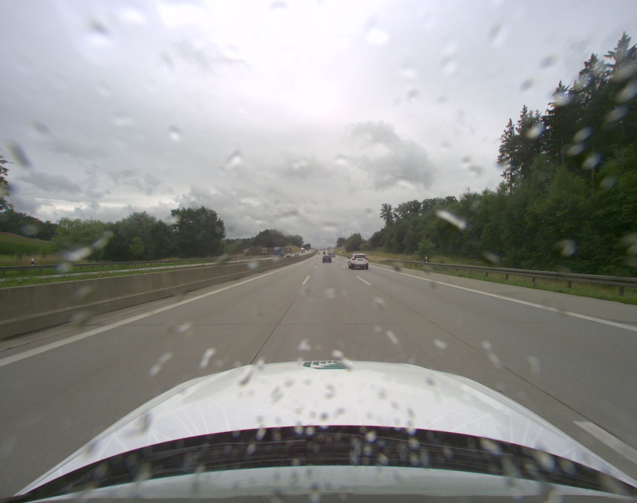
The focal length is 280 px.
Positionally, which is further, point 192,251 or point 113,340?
point 192,251

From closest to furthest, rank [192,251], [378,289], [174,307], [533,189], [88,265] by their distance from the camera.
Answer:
[174,307], [378,289], [88,265], [533,189], [192,251]

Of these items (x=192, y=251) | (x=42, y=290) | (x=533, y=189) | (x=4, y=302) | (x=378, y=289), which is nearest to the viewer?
(x=4, y=302)

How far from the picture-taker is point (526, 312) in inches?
284

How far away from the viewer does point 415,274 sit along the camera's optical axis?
21315 millimetres

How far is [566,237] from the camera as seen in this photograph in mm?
34110

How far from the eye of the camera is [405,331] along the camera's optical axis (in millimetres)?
5542

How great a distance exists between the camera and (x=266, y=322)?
21.0 ft

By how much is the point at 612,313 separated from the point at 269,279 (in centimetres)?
1555

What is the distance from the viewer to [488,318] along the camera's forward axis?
259 inches

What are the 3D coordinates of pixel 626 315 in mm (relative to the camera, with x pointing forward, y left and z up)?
(6671, -7400, -1530)

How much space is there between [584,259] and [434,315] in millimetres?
43836

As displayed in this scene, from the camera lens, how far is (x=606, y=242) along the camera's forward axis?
32238 mm

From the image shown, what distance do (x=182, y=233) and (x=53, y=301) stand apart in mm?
65874

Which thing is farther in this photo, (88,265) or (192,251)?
(192,251)

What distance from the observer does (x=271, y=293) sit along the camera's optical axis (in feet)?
37.4

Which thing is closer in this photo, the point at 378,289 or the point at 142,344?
the point at 142,344

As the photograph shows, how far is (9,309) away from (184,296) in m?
5.28

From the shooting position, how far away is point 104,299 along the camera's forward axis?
7981 millimetres

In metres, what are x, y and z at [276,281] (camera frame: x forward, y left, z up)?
(16.60, 2.46, -1.75)

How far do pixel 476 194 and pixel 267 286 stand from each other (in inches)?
2698

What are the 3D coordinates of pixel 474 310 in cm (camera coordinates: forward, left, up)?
(757, -423, -157)

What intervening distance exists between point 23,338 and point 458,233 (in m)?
61.1
